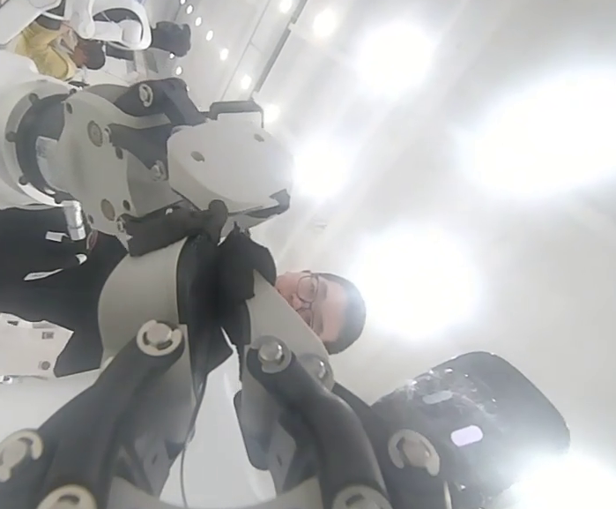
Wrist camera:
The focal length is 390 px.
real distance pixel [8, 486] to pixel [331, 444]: 0.06 m
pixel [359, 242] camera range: 6.03 m
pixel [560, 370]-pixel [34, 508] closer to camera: pixel [34, 508]
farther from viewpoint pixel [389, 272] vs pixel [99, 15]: pixel [389, 272]
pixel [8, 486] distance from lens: 0.06 m
